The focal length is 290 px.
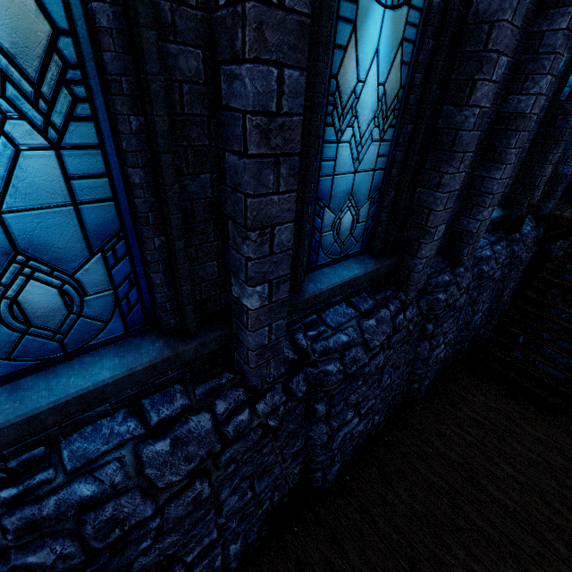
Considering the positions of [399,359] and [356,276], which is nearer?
[356,276]

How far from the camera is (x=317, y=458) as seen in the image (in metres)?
4.43

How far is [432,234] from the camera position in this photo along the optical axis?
13.5 feet

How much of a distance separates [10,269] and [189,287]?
1063mm

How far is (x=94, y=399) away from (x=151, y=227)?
4.57 feet

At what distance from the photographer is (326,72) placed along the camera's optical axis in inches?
92.4

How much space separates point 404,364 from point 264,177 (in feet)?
16.3

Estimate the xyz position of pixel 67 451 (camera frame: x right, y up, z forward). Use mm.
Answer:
(-1752, -1329, 2293)

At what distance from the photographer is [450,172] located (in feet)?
11.9

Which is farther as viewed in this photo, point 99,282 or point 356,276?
point 356,276

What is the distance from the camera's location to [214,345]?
2.74 meters

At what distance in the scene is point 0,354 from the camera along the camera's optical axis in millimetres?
1873

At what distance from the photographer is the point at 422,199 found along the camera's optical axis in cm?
401

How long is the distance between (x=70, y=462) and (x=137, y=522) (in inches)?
31.9

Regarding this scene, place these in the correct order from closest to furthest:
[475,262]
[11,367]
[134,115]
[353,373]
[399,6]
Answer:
1. [134,115]
2. [11,367]
3. [399,6]
4. [353,373]
5. [475,262]

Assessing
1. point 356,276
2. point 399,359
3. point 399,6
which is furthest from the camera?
point 399,359

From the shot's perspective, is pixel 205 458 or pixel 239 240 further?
pixel 205 458

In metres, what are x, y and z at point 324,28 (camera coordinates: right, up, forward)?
(0.28, 1.85, 2.06)

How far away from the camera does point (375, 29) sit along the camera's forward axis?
254 cm

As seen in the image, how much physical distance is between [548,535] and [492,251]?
5.33m

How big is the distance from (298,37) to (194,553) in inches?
187

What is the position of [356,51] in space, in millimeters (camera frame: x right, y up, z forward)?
(619, 2070, 2523)

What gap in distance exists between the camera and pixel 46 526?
6.89 feet
